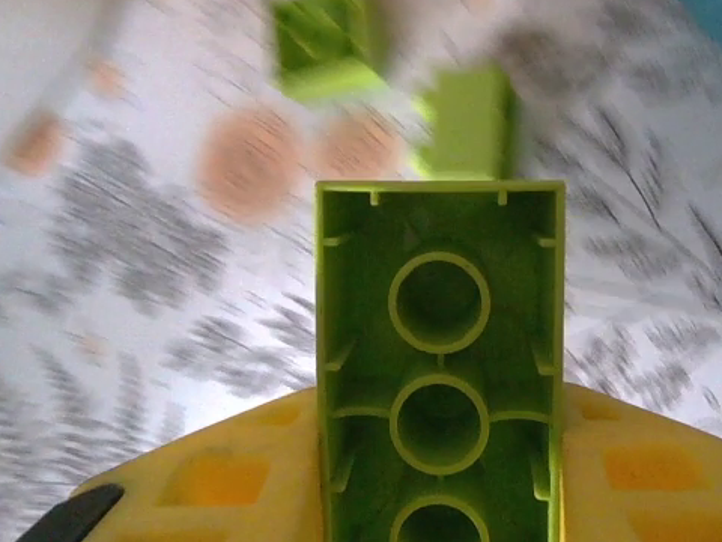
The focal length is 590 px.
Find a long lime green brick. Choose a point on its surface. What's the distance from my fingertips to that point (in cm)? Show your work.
Where the fingertips would meet: at (437, 417), depth ≈ 9.3 cm
Long lime green brick: at (441, 273), depth ≈ 8.8 cm
Forward = object depth - fingertip depth = 8.8 - 9.3 = -0.5 cm
Right of the fingertips ≈ 0.1 cm
Down from the fingertips ≈ -2.4 cm
Straight-line distance = √(forward² + right² + down²) = √((-0.5)² + 0.1² + (-2.4)²) = 2.5 cm
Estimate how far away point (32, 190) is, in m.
0.24
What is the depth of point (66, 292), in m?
0.23
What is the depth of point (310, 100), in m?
0.21
